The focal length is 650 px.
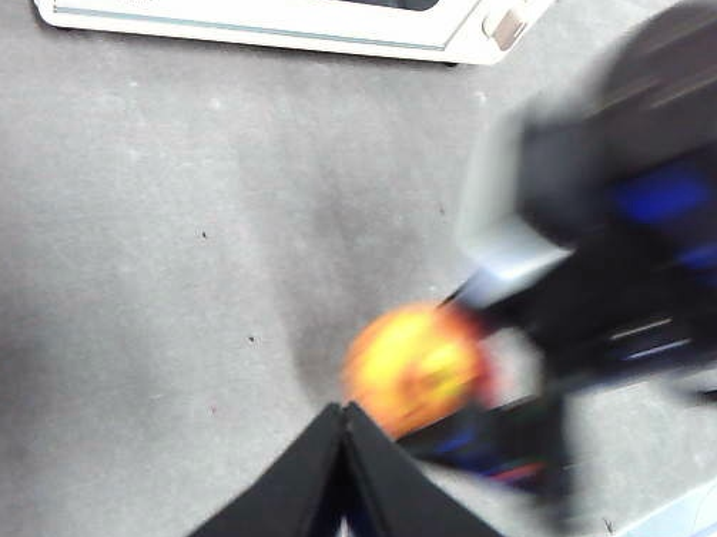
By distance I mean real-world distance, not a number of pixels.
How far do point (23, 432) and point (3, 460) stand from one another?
15mm

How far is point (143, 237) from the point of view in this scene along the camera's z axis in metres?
0.383

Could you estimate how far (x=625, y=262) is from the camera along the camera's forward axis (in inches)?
8.89

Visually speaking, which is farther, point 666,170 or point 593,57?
point 593,57

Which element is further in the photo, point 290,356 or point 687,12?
point 290,356

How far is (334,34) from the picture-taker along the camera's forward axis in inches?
18.73

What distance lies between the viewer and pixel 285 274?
16.39 inches

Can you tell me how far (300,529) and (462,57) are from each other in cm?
51.4

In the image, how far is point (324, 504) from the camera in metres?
0.096

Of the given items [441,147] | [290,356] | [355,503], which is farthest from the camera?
[441,147]

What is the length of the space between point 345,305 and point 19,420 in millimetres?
201

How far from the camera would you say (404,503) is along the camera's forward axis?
8.8cm

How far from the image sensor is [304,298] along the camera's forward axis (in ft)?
1.358

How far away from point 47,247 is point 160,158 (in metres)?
0.094

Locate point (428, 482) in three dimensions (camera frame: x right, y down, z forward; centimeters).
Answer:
(1.0, 3.1, 9.4)

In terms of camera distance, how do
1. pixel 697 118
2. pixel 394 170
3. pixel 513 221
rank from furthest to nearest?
pixel 394 170, pixel 513 221, pixel 697 118

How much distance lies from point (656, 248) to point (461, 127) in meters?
0.361

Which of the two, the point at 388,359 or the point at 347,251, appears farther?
the point at 347,251

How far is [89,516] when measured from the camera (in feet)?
0.999

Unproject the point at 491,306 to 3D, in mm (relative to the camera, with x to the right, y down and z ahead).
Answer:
(58, 17, 286)

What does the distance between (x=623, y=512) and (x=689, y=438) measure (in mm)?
106

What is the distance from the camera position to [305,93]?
0.496 meters

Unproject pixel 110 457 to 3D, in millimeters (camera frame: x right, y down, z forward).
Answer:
(-125, 95, 320)
